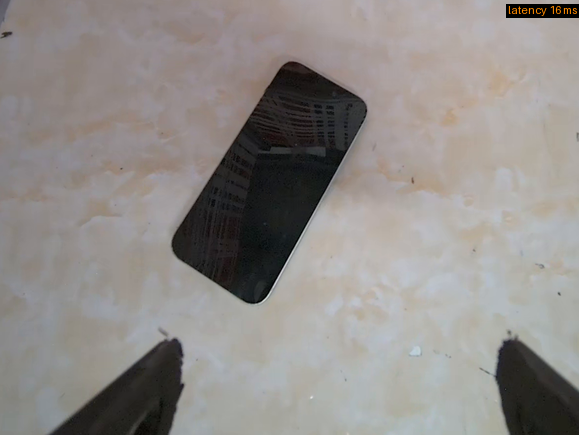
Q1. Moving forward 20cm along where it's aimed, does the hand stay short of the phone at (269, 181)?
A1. no

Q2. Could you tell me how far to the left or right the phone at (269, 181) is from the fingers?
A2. left 4.4cm

